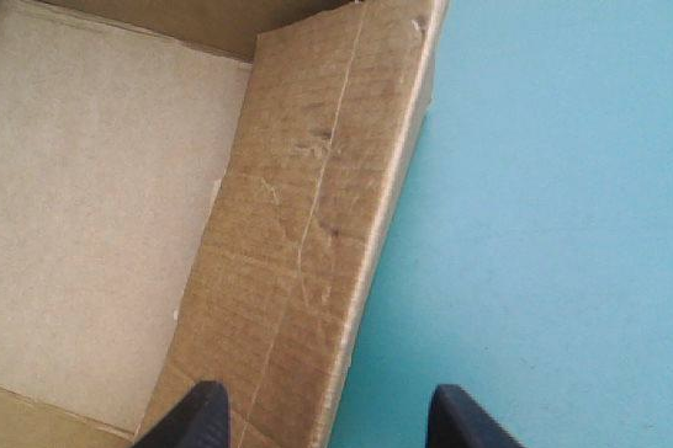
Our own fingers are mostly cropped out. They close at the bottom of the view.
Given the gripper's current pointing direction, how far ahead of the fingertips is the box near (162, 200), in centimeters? Approximately 16.5 centimeters.
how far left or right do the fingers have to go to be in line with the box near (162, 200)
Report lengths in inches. 2.9 inches to the left.
